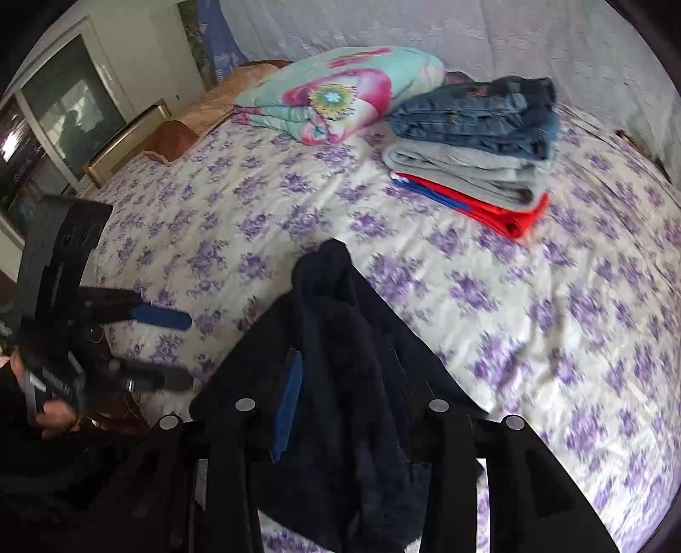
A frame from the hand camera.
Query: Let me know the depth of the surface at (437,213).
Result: about 34.3 centimeters
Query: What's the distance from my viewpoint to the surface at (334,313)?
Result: about 25.2 centimeters
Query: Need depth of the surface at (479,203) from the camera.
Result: about 31.1 centimeters
